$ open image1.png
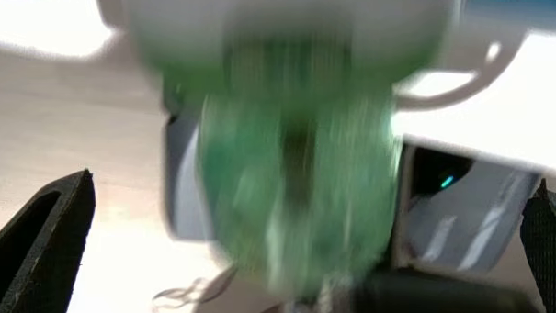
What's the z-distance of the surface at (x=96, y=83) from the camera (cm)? 110.4
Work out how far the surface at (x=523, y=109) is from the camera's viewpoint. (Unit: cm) 20.7
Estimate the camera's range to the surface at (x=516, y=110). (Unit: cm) 20.7
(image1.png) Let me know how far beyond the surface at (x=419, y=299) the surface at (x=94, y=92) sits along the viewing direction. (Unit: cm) 69.0
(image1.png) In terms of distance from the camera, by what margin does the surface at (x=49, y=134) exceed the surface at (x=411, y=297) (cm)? 77.2
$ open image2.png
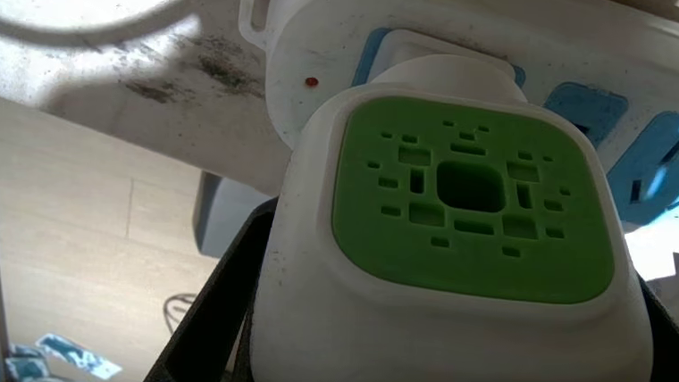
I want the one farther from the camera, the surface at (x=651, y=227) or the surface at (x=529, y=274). surface at (x=651, y=227)
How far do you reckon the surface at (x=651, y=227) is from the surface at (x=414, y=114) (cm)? 10.2
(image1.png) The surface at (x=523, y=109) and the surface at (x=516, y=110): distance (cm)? 0.2
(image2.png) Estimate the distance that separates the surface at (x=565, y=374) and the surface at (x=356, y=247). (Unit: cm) 3.0
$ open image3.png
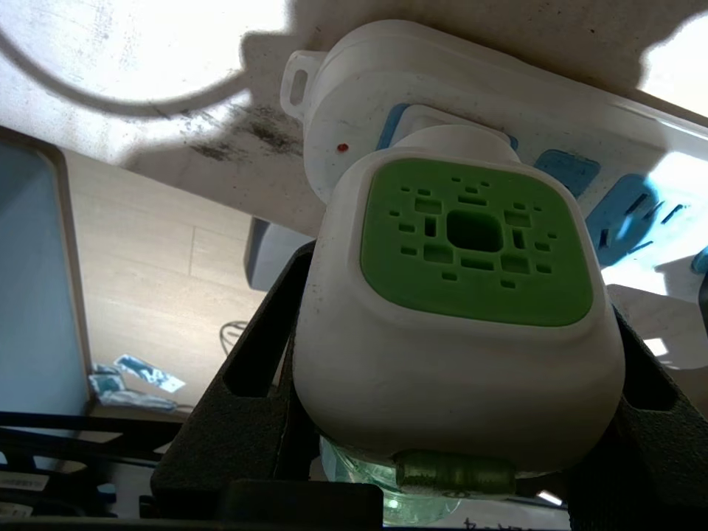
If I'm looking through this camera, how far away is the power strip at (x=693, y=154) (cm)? 13.6
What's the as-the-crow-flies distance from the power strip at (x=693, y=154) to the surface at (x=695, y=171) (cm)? 0.5
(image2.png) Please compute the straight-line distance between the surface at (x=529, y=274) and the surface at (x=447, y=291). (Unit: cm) 1.1
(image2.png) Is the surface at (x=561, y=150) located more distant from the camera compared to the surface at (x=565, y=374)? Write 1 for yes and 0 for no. 1
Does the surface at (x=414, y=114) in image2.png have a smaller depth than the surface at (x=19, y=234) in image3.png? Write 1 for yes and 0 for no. 1
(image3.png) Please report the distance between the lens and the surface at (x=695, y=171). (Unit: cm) 13.8
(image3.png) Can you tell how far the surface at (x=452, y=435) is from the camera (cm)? 7.1
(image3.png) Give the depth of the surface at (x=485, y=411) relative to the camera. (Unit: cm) 6.9
